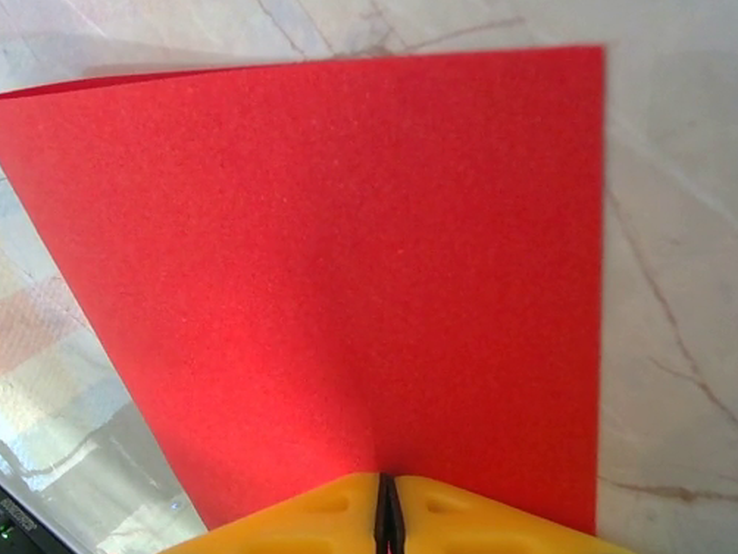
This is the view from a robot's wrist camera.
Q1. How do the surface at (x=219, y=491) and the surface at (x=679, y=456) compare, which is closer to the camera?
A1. It's the surface at (x=679, y=456).

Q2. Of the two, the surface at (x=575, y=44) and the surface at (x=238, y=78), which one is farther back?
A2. Farther: the surface at (x=238, y=78)

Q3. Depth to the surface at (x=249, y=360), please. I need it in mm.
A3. 94 mm.

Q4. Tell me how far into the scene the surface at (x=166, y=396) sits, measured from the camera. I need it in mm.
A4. Roughly 121 mm from the viewpoint.

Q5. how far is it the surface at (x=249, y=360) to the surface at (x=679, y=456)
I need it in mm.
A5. It comes to 63 mm.

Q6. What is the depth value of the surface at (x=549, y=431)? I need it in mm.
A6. 65 mm or so.

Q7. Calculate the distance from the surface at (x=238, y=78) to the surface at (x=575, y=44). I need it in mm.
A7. roughly 37 mm

